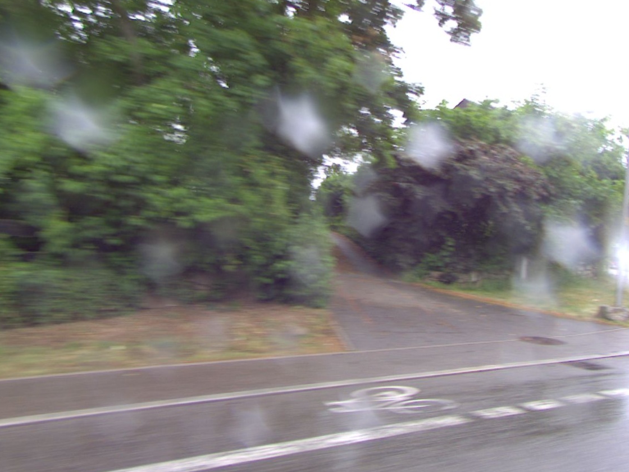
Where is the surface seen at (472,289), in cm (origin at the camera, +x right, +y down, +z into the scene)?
(400, 132, 1414)

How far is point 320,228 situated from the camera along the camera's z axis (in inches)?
405

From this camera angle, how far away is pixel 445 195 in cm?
1574

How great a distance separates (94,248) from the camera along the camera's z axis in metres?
9.00

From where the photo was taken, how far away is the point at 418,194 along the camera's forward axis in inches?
552

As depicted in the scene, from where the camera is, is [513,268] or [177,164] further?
[513,268]

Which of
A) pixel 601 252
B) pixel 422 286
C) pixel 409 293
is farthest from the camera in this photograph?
pixel 601 252

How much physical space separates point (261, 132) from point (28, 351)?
7049mm

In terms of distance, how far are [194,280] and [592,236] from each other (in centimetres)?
1818

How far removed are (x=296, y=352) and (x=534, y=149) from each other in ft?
39.0

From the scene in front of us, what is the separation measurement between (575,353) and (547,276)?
1104cm

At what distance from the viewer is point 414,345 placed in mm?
8462

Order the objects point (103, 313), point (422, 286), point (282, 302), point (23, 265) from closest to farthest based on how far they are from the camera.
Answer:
point (23, 265) → point (103, 313) → point (282, 302) → point (422, 286)

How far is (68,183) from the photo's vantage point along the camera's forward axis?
7.39 metres

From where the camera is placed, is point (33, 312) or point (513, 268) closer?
point (33, 312)

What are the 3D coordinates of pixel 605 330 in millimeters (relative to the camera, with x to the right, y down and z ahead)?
(5703, 1784, 10955)

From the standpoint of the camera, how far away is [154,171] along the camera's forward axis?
8.13 metres

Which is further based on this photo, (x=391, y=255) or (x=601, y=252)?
(x=601, y=252)

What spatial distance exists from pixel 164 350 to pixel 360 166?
1365 cm

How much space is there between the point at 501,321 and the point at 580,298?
535cm

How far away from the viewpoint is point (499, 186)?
1378 centimetres

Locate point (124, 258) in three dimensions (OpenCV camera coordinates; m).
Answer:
(-2.97, 0.33, 8.53)

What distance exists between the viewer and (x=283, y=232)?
9427mm
